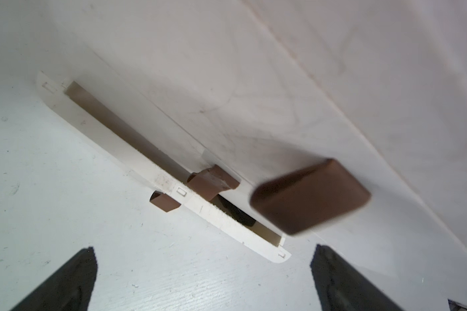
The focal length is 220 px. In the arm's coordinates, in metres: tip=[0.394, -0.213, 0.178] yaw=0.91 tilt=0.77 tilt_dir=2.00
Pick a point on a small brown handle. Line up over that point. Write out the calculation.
Small brown handle: pixel (165, 203)
Spot straight below the gripper: (143, 211)
Offset right in the picture ≈ 0.015 m
Offset up in the picture ≈ 0.010 m
Picture right, in the arm's axes = (cos(yaw), sin(yaw)) = (cos(0.91), sin(0.91)) = (0.614, 0.790)
Picture up, in the arm's axes = (-sin(yaw), cos(yaw)) = (-0.790, 0.614)
Move = offset right * picture right + offset up * picture up = 0.015 * (0.614, 0.790) + 0.010 * (-0.790, 0.614) = (0.001, 0.018) m
Goal = tip + move = (0.394, -0.213) + (0.001, 0.018) = (0.395, -0.195) m
Distance to move = sqrt(0.001^2 + 0.018^2) = 0.018 m
Lined up to begin with (within 0.02 m)? 0.018 < 0.02, so yes
